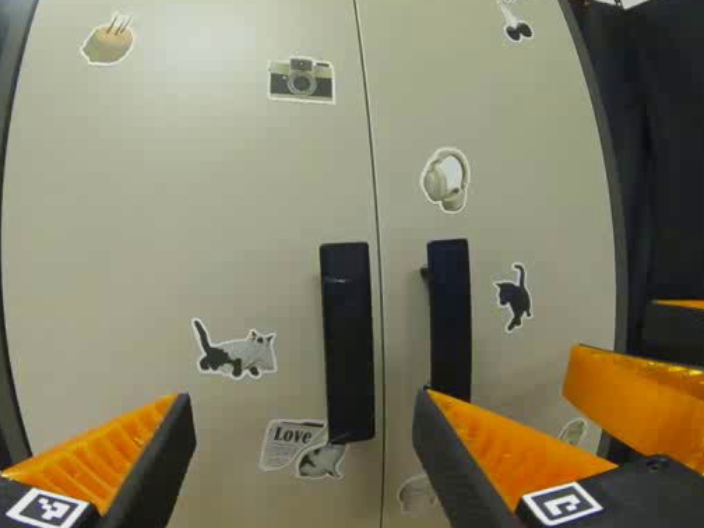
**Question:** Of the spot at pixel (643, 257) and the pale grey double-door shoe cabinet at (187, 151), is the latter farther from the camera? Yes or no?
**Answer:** No

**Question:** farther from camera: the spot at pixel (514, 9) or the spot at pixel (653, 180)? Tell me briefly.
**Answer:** The spot at pixel (653, 180) is further away.

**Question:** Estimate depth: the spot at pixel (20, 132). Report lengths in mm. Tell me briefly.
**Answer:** Looks like 222 millimetres.

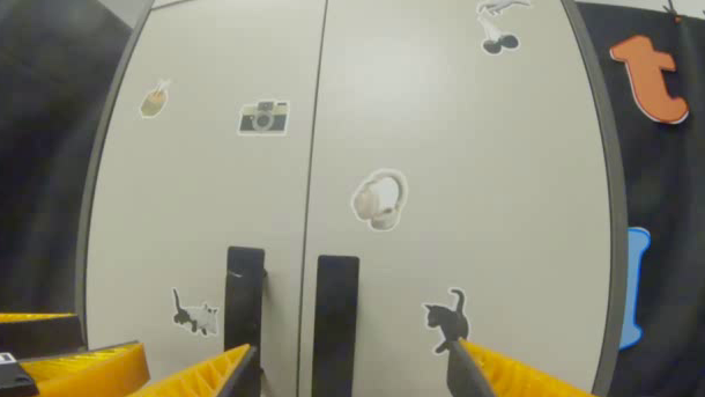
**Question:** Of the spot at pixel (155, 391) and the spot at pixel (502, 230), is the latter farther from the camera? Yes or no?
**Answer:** Yes

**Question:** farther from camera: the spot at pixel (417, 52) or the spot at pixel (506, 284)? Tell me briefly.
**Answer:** The spot at pixel (417, 52) is further away.

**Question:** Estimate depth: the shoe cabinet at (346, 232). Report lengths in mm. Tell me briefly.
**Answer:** Looks like 288 millimetres.

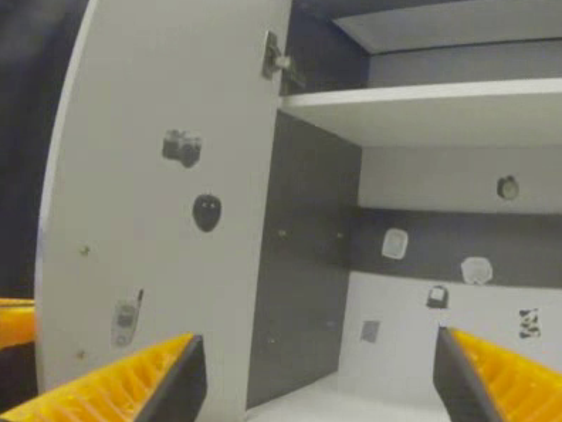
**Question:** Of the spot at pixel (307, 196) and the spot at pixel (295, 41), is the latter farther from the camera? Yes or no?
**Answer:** No

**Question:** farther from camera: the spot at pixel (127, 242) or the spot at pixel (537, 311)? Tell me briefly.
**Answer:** The spot at pixel (537, 311) is further away.

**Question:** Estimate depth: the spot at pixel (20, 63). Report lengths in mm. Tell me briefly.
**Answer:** Looks like 645 millimetres.

